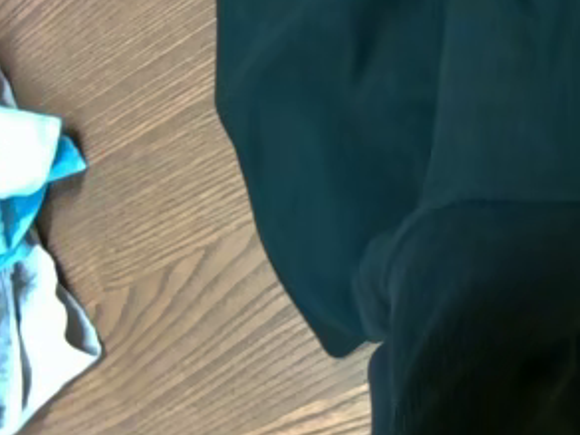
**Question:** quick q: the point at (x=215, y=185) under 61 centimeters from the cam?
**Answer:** Yes

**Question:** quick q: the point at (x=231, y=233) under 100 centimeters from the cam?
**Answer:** Yes

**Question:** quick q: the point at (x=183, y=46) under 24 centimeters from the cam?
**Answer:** No

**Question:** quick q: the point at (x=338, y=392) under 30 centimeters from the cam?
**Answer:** No

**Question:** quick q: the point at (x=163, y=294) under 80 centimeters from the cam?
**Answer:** Yes

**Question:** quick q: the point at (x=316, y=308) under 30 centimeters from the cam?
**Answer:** No

